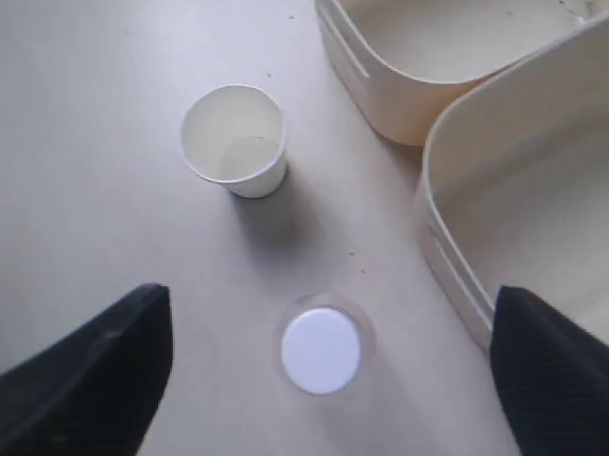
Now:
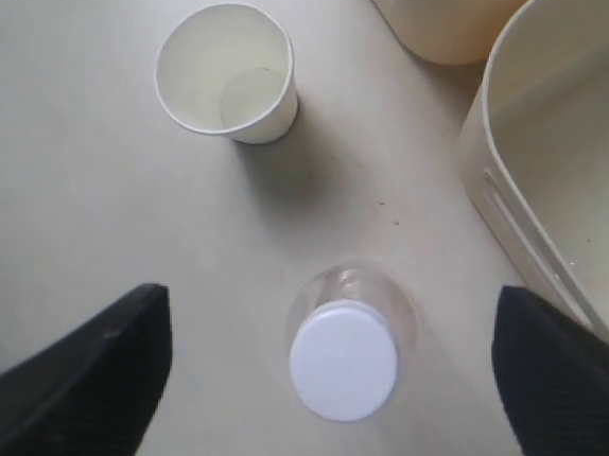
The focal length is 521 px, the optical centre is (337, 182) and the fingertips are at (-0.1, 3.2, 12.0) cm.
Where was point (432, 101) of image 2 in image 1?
[394, 173]
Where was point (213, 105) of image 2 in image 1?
[217, 162]
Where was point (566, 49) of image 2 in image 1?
[493, 142]
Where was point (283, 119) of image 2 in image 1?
[274, 178]
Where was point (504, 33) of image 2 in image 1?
[440, 122]
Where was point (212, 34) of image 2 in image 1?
[225, 107]
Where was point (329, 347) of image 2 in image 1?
[311, 337]
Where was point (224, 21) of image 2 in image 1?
[236, 98]
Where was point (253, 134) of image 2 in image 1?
[249, 187]
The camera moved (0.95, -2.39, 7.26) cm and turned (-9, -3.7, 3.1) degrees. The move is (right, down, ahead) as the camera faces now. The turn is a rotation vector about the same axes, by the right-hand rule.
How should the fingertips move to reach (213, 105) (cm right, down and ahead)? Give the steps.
In image 1: (217, 162)
Lens distortion: small
Without the rotation = (217, 162) rotated by (9, 3.7, -3.1) degrees = (247, 85)
Shift in x = 247 - 213 = 34 px
Pixels from centre = 247 - 337 = -90 px
Depth = (focal length × move right - pixels from centre × move ahead) / shift = (521 × 0.95 - (-90) × 7.26) / 34 = (494.95 - (-653.4)) / 34 = 1148.35 / 34 = 33.8 cm
Right of the camera = (x - centre x) × depth / focal length = (213 - 337) × 33.8 / 521 = -8.0 cm
Down from the camera = (y - centre y) × depth / focal length = (105 - 182) × 33.8 / 521 = -5.0 cm
From the fingertips = (right, down, depth) - fingertips = (-8.0, -5.0, 33.8) - (-0.1, 3.2, 12.0) = (-7.9, -8.2, 21.8) cm
Between the fingers? no
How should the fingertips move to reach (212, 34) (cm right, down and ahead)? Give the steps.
In image 1: (225, 107)
Lens distortion: small
Without the rotation = (225, 107) rotated by (9, 3.7, -3.1) degrees = (250, 28)
Shift in x = 250 - 212 = 38 px
Pixels from centre = 250 - 337 = -87 px
Depth = (focal length × move right - pixels from centre × move ahead) / shift = (521 × 0.95 - (-87) × 7.26) / 38 = (494.95 - (-631.62)) / 38 = 1126.57 / 38 = 29.6 cm
Right of the camera = (x - centre x) × depth / focal length = (212 - 337) × 29.6 / 521 = -7.1 cm
Down from the camera = (y - centre y) × depth / focal length = (34 - 182) × 29.6 / 521 = -8.4 cm
From the fingertips = (right, down, depth) - fingertips = (-7.1, -8.4, 29.6) - (-0.1, 3.2, 12.0) = (-7.0, -11.6, 17.6) cm
Between the fingers? no
